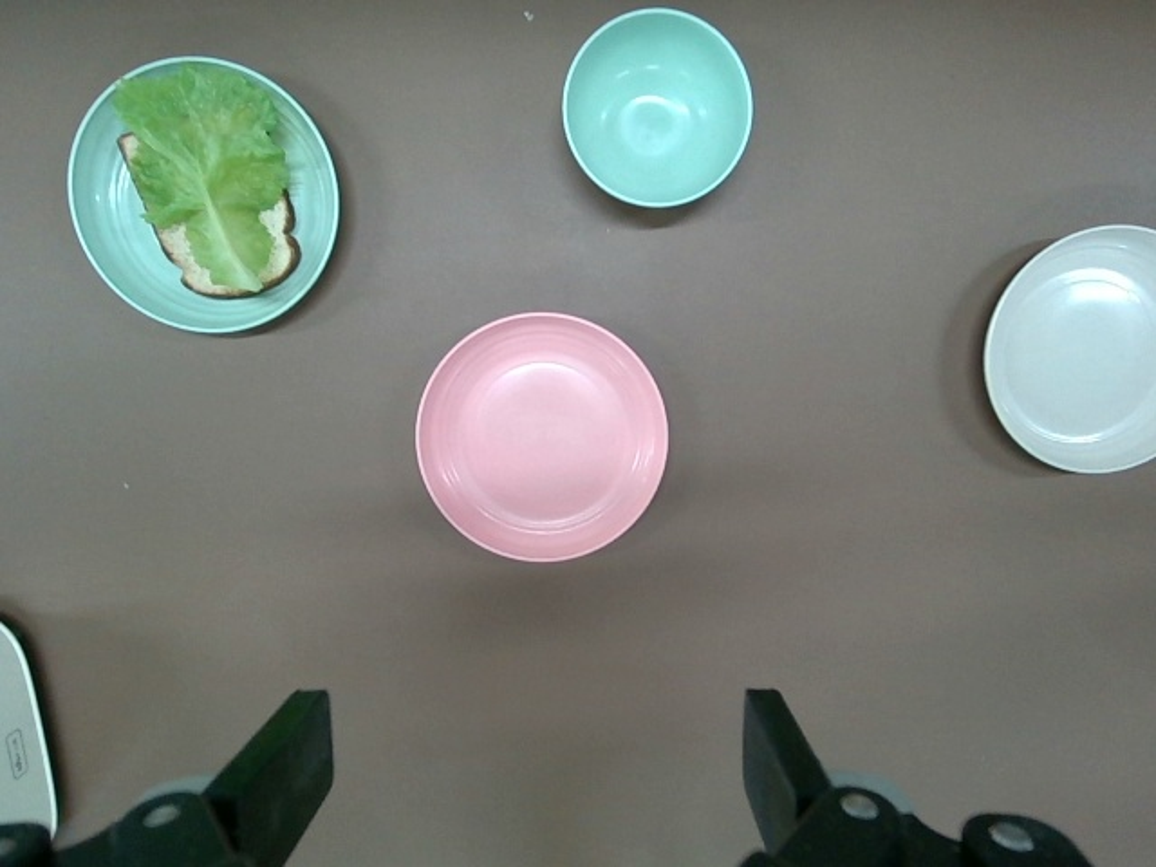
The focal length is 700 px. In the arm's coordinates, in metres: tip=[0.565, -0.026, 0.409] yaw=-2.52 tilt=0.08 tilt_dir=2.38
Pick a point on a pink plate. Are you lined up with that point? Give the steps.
Pink plate: pixel (542, 438)
Where the gripper would land: (563, 434)
Error right in the picture: about -0.017 m
Error up in the picture: about -0.003 m
Picture right, in the arm's axes = (cos(yaw), sin(yaw)) = (cos(-2.52), sin(-2.52)) = (-0.813, -0.582)
Picture up, in the arm's axes = (-sin(yaw), cos(yaw)) = (0.582, -0.813)
Move = error right * picture right + error up * picture up = -0.017 * (-0.813, -0.582) + (-0.003) * (0.582, -0.813) = (0.012, 0.012) m
Goal = tip + move = (0.565, -0.026) + (0.012, 0.012) = (0.577, -0.014) m
Distance to move = sqrt(0.012^2 + 0.012^2) = 0.017 m
Lined up (within 0.02 m)? 0.017 < 0.02, so yes
